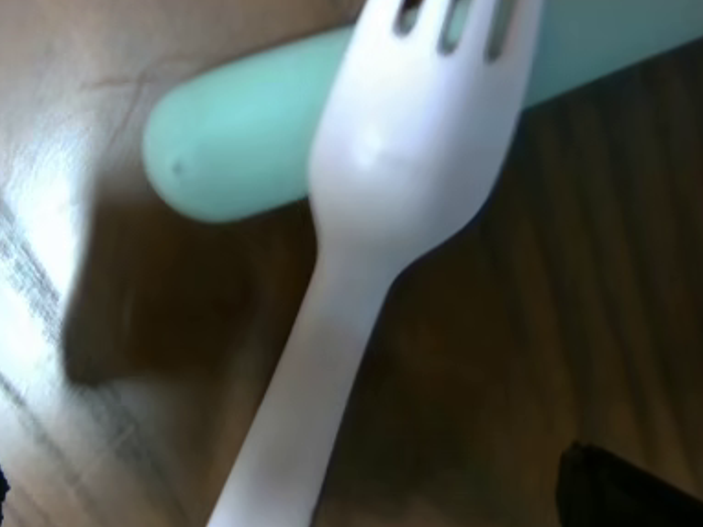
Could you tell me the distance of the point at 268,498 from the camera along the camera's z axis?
117 millimetres

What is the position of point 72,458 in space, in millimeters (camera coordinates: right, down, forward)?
(-55, 39, 111)

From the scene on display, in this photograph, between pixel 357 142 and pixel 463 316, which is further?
pixel 463 316

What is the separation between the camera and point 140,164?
93mm

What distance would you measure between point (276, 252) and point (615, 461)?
0.059m

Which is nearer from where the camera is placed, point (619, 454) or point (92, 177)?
point (92, 177)

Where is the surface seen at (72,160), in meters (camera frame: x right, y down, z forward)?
(-0.045, -0.017, 0.092)

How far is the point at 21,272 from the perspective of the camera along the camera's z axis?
0.320 feet

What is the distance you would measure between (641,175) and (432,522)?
76mm

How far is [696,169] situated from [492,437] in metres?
0.058

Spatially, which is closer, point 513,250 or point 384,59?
point 384,59

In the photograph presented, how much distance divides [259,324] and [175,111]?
0.131ft

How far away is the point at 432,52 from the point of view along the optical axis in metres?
0.082

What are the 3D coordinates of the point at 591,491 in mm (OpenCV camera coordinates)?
(34, 33, 90)

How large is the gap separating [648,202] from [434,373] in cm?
4.5

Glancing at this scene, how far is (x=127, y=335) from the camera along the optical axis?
103 millimetres

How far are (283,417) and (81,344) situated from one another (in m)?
0.040

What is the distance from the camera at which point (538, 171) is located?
100 millimetres

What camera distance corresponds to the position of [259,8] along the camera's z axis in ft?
0.287

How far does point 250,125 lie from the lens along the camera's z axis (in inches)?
3.30

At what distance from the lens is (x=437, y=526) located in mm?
124
